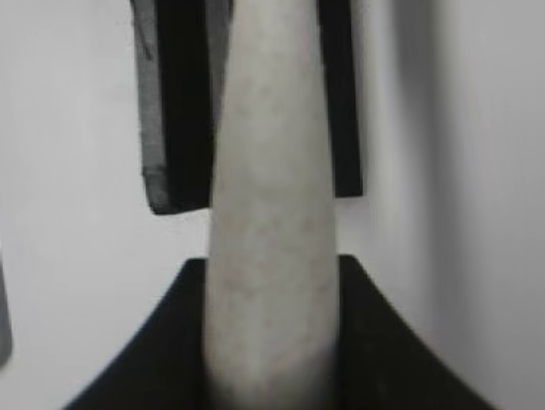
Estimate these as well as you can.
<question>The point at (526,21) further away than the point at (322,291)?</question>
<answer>Yes</answer>
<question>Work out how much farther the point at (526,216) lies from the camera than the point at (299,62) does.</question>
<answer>Approximately 166 mm.</answer>
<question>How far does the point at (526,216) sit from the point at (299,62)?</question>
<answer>It comes to 190 mm.</answer>
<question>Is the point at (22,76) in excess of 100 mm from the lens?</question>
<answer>Yes</answer>
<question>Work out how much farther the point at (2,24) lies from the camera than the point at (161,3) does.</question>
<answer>Depth difference is 136 mm.</answer>
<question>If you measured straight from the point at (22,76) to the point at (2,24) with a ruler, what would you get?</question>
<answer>About 22 mm, straight-line.</answer>
